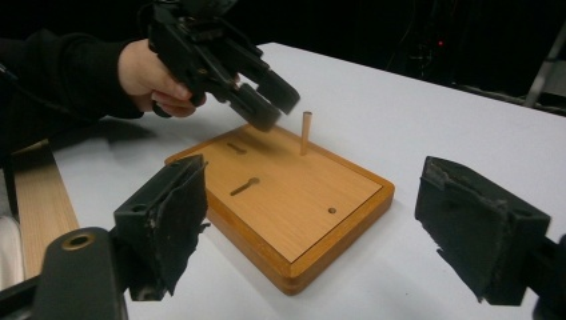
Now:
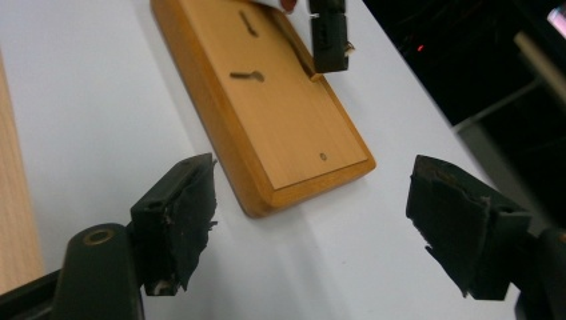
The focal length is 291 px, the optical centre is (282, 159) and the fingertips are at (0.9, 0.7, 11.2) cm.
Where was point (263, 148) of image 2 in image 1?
[272, 234]
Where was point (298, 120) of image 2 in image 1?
[298, 194]
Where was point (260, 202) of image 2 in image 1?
[283, 279]
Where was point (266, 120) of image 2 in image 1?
[269, 210]
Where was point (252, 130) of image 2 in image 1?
[259, 224]
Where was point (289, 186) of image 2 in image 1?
[304, 253]
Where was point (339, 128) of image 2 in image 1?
[342, 177]
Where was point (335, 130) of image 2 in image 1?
[338, 180]
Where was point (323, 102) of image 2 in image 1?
[319, 164]
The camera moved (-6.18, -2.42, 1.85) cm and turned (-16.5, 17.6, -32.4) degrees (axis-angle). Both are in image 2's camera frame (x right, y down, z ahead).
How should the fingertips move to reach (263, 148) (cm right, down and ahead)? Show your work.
In image 1: (272, 234)
Lens distortion: small
With the camera's turn undone = (272, 234) rotated by (16.5, -17.6, 32.4) degrees = (167, 111)
Shift in x = 167 - 263 = -96 px
Pixels from centre = 167 - 282 = -115 px
Depth = (focal length × move right - pixels from centre × move ahead) / shift = (291 × (-6.18) - (-115) × 1.85) / (-96) = (-1798.38 - (-212.75)) / (-96) = -1585.63 / (-96) = 16.5 cm
Right of the camera = (x - centre x) × depth / focal length = (263 - 282) × 16.5 / 291 = -1.1 cm
Down from the camera = (y - centre y) × depth / focal length = (148 - 159) × 16.5 / 291 = -0.6 cm
Offset = (right, down, depth) - fingertips = (-1.1, -0.6, 16.5) - (0.9, 0.7, 11.2) = (-2.0, -1.3, 5.3) cm
Between the fingers? no
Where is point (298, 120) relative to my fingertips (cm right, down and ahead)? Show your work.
In image 1: (298, 194)
Lens distortion: small
With the camera's turn undone = (298, 194) rotated by (16.5, -17.6, 32.4) degrees = (213, 91)
Shift in x = 213 - 298 = -85 px
Pixels from centre = 213 - 282 = -69 px
Depth = (focal length × move right - pixels from centre × move ahead) / shift = (291 × (-6.18) - (-69) × 1.85) / (-85) = (-1798.38 - (-127.65)) / (-85) = -1670.73 / (-85) = 19.7 cm
Right of the camera = (x - centre x) × depth / focal length = (298 - 282) × 19.7 / 291 = 1.1 cm
Down from the camera = (y - centre y) × depth / focal length = (120 - 159) × 19.7 / 291 = -2.6 cm
Offset = (right, down, depth) - fingertips = (1.1, -2.6, 19.7) - (0.9, 0.7, 11.2) = (0.2, -3.3, 8.5) cm
Between the fingers? no
